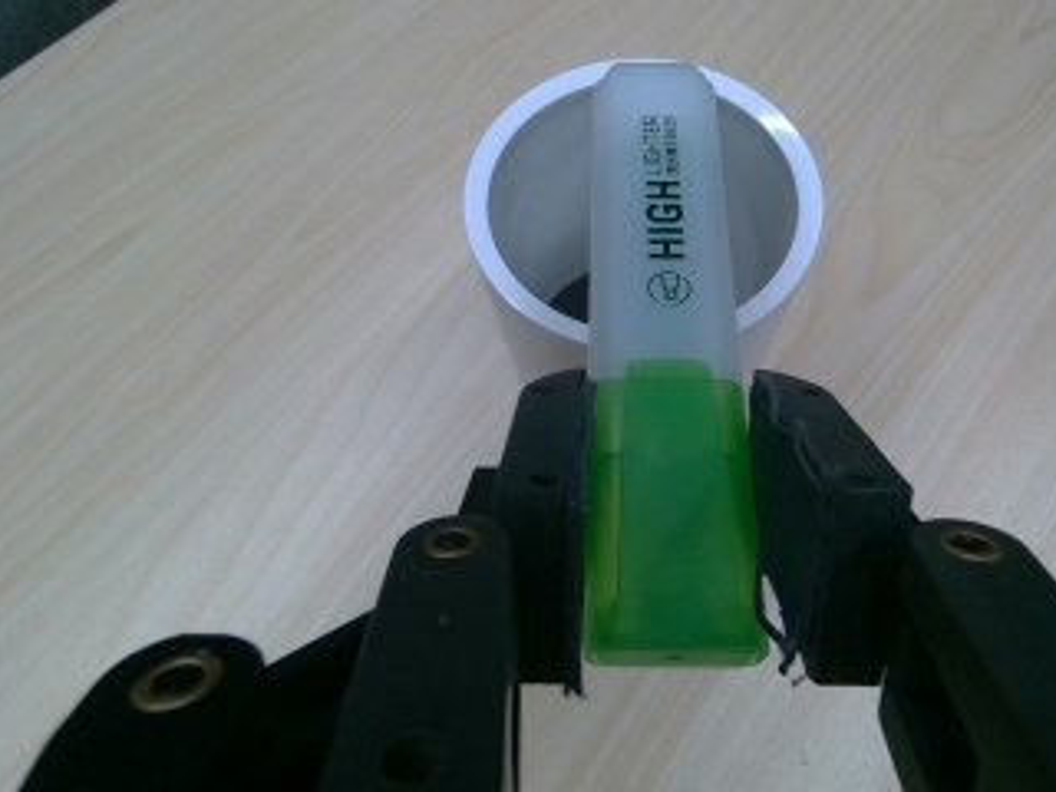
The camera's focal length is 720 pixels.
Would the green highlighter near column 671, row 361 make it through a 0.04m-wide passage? Yep.
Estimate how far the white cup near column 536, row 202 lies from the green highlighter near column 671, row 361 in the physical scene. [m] 0.125m.
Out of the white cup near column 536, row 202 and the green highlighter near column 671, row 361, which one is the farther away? The white cup.
